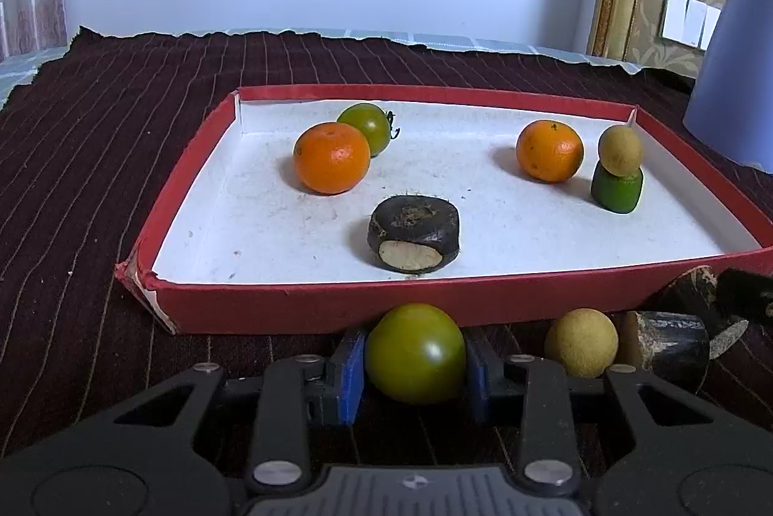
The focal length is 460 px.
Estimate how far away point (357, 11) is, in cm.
84.3
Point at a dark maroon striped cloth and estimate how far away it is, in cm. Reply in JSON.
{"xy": [46, 192], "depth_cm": 23.1}
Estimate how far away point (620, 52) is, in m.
0.739
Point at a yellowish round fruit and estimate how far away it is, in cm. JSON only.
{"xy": [619, 148], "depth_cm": 24.0}
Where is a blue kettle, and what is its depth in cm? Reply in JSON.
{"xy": [756, 109], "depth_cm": 35.0}
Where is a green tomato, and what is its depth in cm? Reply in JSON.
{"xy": [417, 348], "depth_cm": 12.9}
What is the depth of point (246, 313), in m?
0.154
